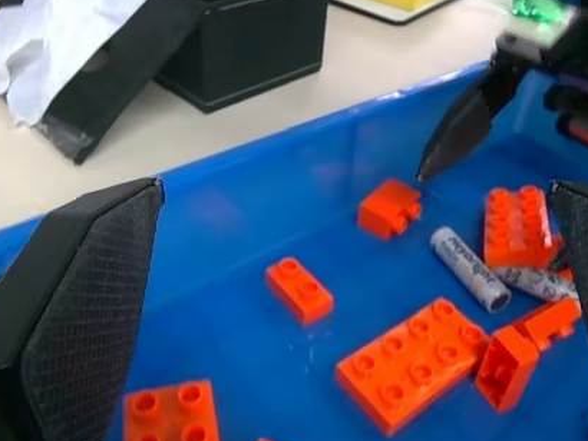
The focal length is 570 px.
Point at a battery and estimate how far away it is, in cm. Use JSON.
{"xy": [459, 258], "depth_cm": 27.1}
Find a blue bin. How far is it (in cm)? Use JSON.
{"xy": [263, 370], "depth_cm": 22.5}
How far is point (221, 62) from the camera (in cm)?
38.5
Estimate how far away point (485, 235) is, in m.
0.287
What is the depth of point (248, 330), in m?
0.242
